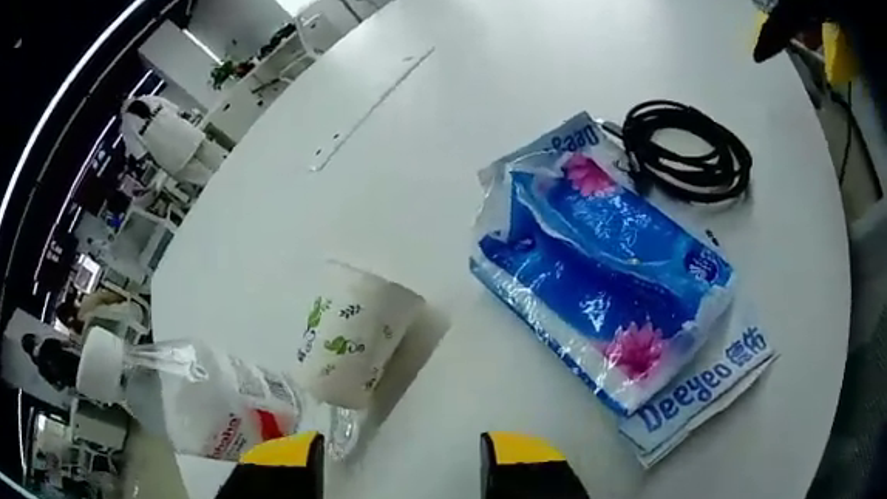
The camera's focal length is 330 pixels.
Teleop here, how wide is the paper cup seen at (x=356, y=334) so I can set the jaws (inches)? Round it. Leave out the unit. 2
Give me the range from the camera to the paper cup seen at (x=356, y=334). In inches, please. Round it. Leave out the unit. 7
